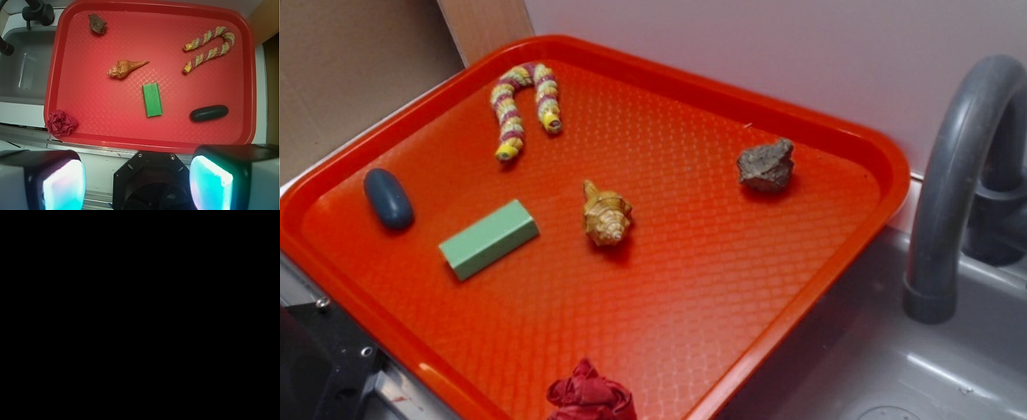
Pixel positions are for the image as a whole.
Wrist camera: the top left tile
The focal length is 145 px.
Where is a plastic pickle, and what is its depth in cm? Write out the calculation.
Pixel: (209, 113)
Endpoints: (190, 117), (228, 109)
Apparent span = √((228 − 190)² + (117 − 109)²) = 39 px
Real span ≈ 7.5 cm
Depth = focal length × real span / apparent span = 145 × 7.5 / 39 = 27.9 cm
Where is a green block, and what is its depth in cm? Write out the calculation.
Pixel: (152, 100)
Endpoints: (149, 83), (155, 115)
Apparent span = √((155 − 149)² + (115 − 83)²) = 33 px
Real span ≈ 6.2 cm
Depth = focal length × real span / apparent span = 145 × 6.2 / 33 = 27.2 cm
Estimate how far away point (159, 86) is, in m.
0.29
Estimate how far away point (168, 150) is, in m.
0.27
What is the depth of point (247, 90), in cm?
27.6
